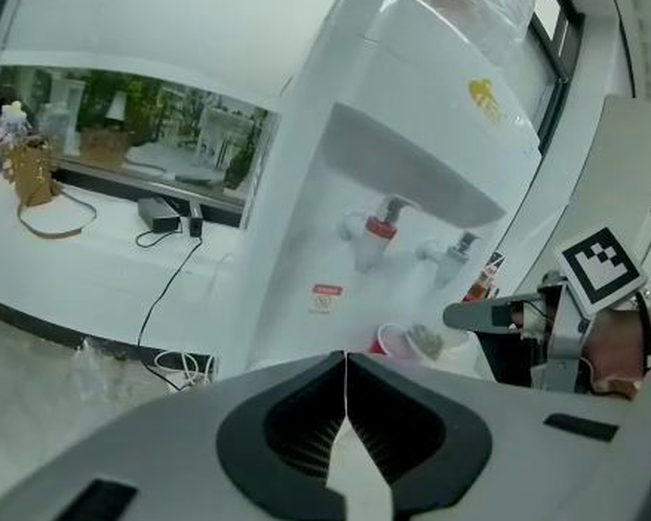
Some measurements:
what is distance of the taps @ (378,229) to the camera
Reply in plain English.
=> That's 16.7 cm.
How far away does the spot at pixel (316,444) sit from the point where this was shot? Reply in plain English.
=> It's 7.8 cm away.
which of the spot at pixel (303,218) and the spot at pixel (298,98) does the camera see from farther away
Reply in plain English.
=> The spot at pixel (303,218).
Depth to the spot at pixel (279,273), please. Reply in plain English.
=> Around 20.8 cm.
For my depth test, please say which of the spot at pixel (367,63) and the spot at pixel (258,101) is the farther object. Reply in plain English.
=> The farther one is the spot at pixel (258,101).
